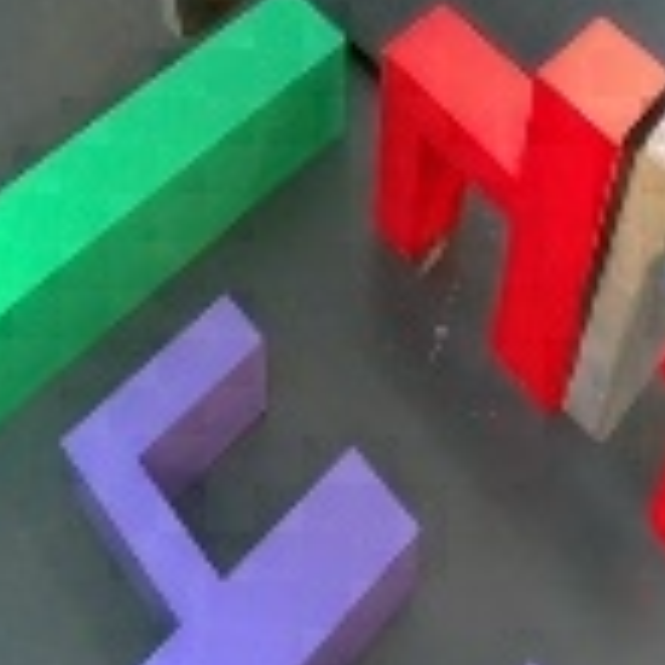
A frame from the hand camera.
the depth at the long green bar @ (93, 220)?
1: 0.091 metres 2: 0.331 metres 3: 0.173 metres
2
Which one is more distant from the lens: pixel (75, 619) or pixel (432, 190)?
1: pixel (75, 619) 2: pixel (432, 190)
2
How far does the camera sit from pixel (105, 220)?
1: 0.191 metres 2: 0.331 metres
2
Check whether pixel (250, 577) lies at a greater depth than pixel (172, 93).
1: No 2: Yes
1
